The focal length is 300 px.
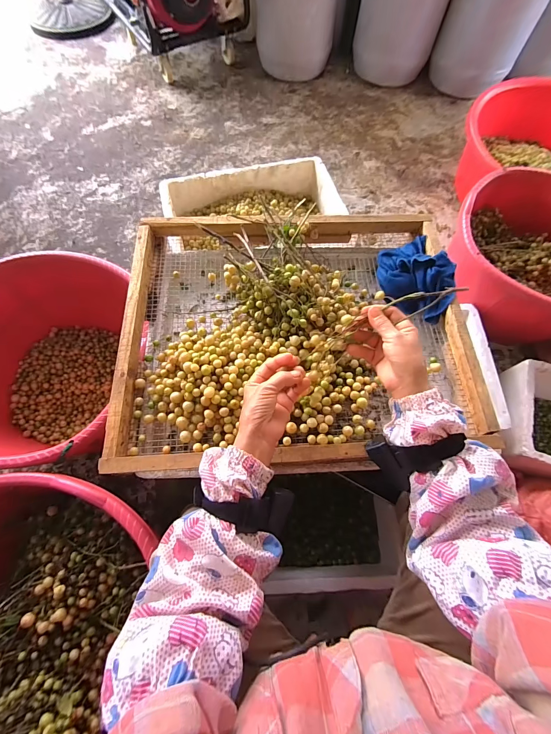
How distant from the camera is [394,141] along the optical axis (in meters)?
1.229

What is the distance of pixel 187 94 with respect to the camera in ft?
4.283

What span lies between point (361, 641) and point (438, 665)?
0.062 metres

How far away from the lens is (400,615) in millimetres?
412

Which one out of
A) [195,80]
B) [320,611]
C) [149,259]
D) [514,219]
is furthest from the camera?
[195,80]

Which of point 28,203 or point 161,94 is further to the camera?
point 161,94

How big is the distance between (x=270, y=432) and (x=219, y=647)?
7.91 inches

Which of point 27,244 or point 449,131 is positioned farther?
point 449,131

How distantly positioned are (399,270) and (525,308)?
402 millimetres

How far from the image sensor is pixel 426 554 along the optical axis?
325 mm

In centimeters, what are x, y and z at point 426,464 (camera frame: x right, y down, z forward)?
(18.6, 12.1, 37.3)

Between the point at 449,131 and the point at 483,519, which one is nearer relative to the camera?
the point at 483,519

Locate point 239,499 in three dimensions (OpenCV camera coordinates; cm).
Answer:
(-4.0, 14.6, 33.3)

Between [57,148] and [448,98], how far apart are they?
1.640 meters

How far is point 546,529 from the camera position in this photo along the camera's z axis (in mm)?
474

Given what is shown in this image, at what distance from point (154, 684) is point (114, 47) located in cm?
216.6

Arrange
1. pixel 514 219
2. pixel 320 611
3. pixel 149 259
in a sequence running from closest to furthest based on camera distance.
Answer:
pixel 149 259, pixel 320 611, pixel 514 219

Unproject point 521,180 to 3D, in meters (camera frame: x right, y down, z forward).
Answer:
(0.772, -0.584, 0.949)

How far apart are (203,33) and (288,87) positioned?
0.390m

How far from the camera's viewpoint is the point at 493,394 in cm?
70.5

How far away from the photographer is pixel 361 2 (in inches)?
46.49

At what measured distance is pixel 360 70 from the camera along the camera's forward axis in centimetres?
132.4

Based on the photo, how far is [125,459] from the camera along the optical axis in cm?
42.4
